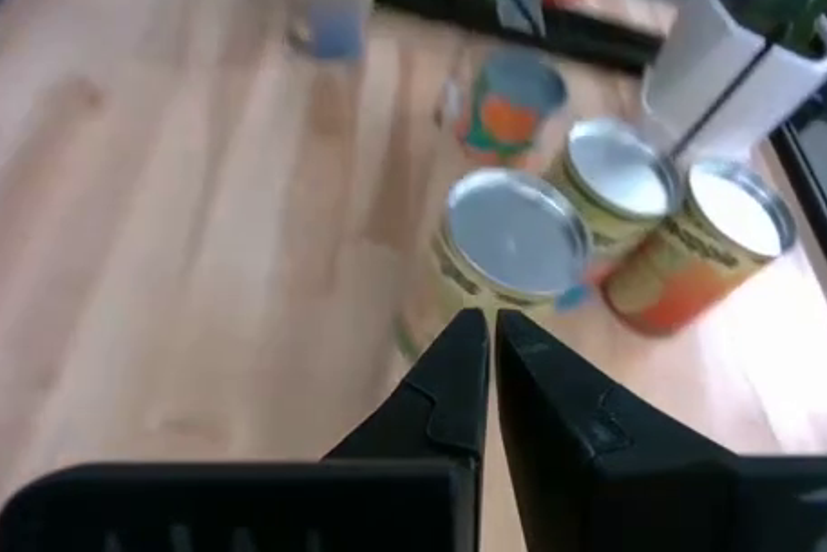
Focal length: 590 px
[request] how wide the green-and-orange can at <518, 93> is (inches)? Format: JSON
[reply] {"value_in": 2.1}
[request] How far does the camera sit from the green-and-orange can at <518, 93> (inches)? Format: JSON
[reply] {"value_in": 15.2}
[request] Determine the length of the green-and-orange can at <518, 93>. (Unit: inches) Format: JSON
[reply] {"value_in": 3.2}
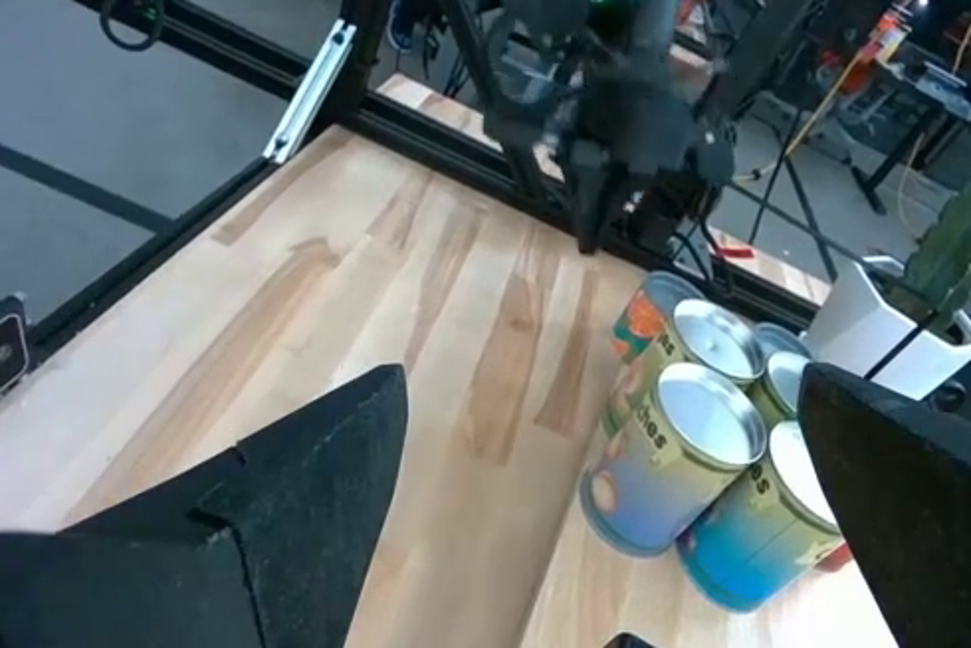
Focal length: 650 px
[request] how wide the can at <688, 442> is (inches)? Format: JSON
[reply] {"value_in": 2.4}
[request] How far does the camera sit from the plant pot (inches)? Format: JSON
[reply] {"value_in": 23.2}
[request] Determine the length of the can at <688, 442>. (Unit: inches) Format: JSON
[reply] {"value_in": 4.6}
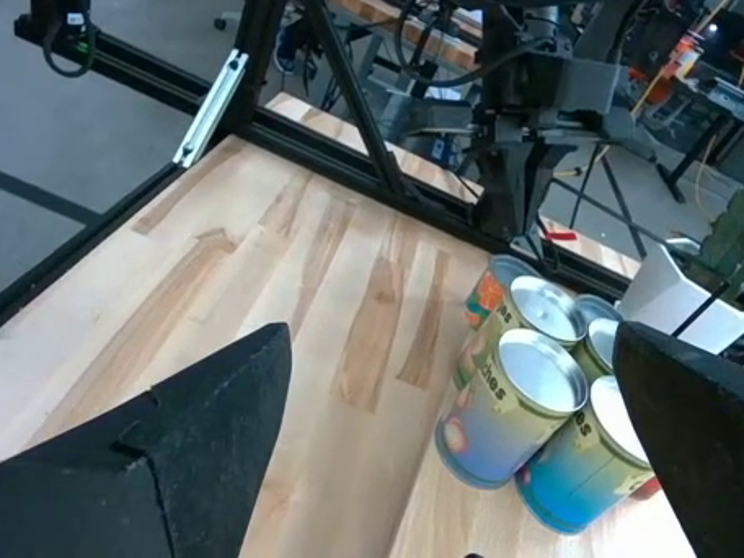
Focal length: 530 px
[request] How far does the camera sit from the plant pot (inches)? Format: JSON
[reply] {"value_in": 23.3}
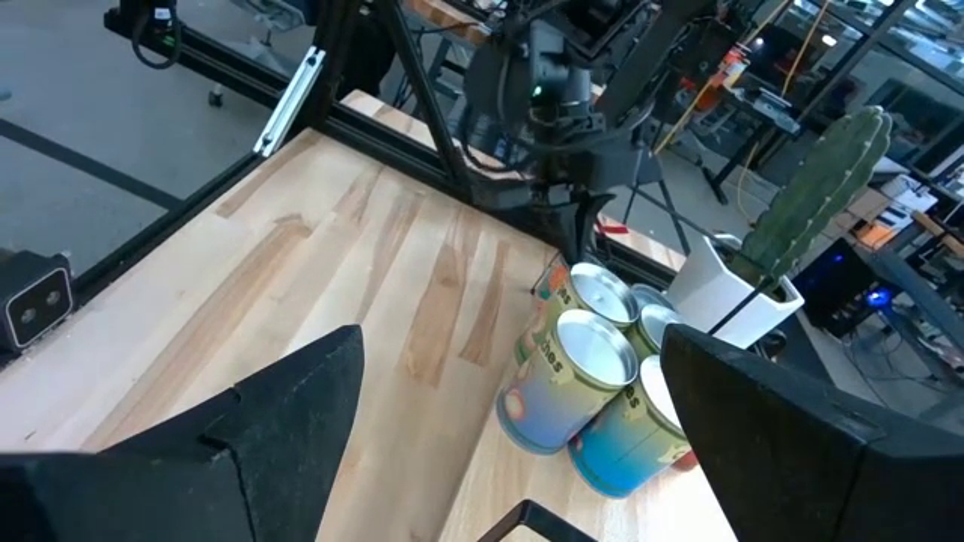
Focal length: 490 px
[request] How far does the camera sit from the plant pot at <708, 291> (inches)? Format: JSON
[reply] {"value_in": 23.2}
